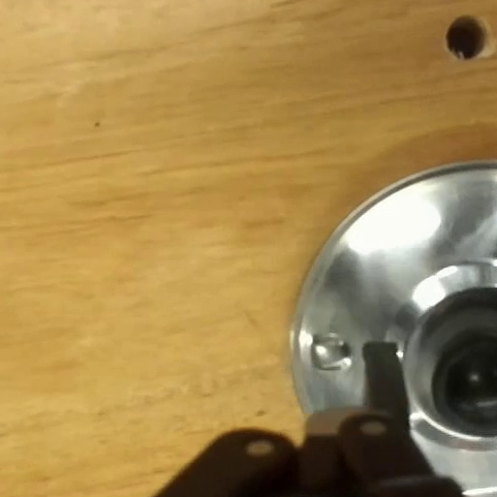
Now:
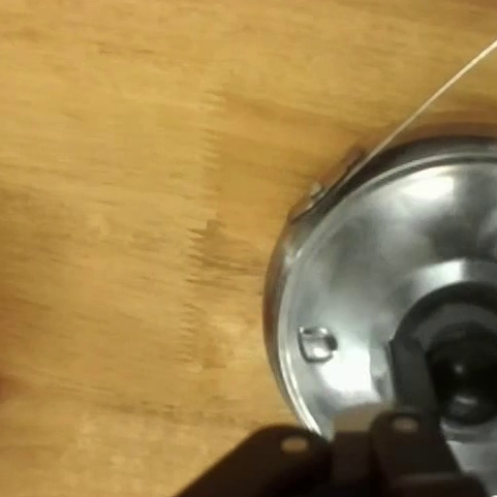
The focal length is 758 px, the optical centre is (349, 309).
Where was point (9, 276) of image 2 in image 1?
out of view
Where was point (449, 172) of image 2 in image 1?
moved
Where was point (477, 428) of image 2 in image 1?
moved
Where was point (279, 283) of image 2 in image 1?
moved
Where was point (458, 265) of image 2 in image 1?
moved
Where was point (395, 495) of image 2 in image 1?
on the gripper
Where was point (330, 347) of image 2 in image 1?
moved
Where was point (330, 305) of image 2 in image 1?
moved
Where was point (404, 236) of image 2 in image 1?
moved
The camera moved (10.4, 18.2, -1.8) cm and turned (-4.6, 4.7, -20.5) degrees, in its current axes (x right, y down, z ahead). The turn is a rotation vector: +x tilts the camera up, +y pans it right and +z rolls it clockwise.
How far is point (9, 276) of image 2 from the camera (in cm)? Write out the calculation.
Match in image 1: out of view, so can't triangulate
Depth: about 28.3 cm
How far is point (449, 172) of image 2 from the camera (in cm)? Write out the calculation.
Match in image 1: it moved, so can't triangulate
Depth: about 18.2 cm
